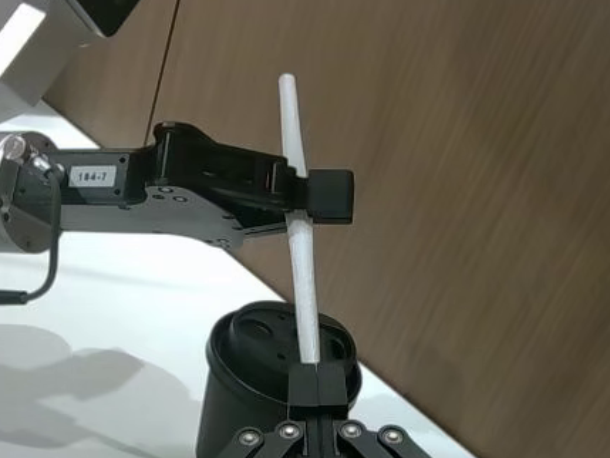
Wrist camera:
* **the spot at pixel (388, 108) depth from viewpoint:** 48 centimetres
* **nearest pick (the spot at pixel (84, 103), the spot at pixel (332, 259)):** the spot at pixel (332, 259)
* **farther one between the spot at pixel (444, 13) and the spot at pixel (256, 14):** the spot at pixel (256, 14)
